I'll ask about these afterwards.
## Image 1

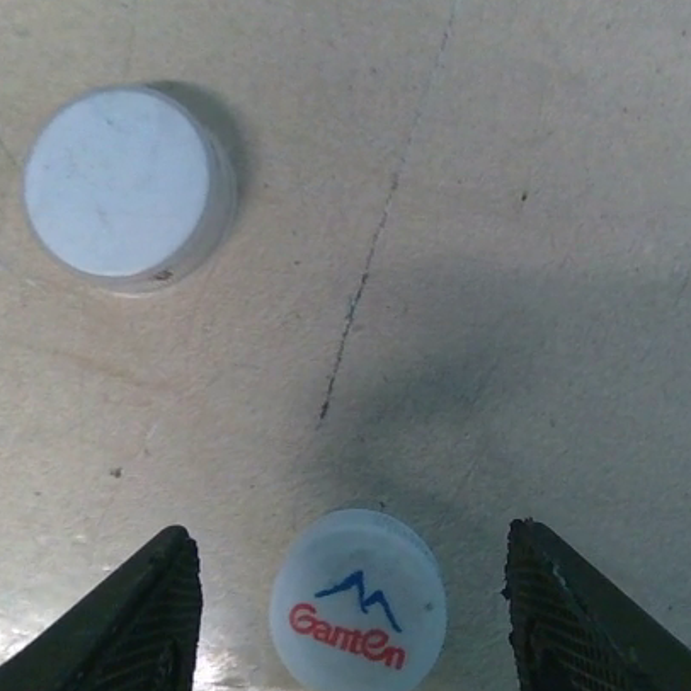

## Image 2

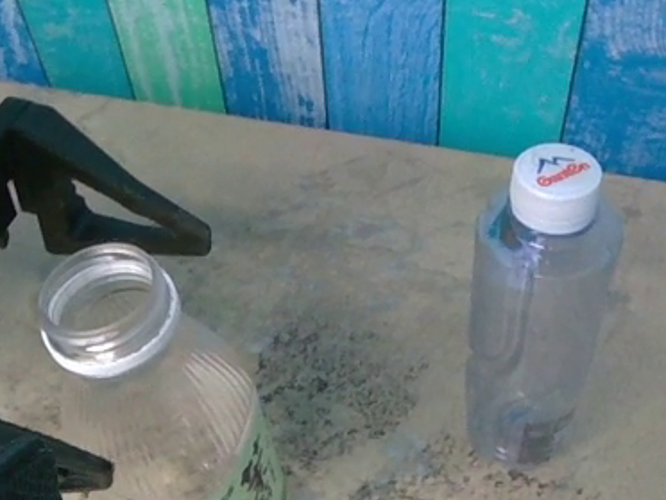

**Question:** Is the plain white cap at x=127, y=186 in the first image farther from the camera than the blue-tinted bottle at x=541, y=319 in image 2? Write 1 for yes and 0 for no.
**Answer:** 0

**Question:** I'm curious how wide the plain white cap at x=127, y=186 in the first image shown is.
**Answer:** 3.7 centimetres

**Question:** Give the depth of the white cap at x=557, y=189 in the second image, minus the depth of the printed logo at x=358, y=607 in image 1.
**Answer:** 13.2 centimetres

